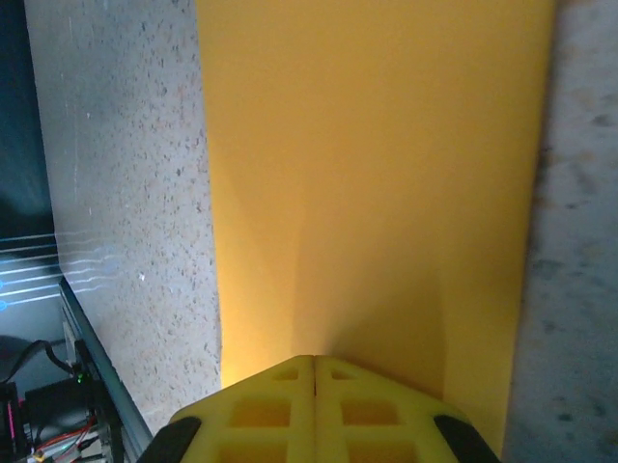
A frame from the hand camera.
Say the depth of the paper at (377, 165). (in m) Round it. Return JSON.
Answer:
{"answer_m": 0.08}
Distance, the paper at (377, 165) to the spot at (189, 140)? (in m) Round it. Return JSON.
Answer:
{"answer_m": 0.10}
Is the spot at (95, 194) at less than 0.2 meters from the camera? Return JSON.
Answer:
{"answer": false}
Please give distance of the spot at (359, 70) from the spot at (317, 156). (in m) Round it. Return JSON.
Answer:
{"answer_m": 0.02}
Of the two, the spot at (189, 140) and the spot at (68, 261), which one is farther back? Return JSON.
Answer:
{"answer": "spot at (68, 261)"}
